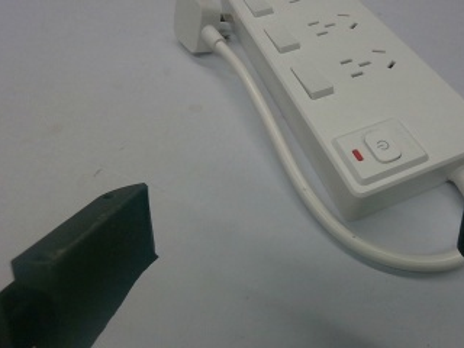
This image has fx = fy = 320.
- the power button @ 380,144 major axis length: 0.7 inches
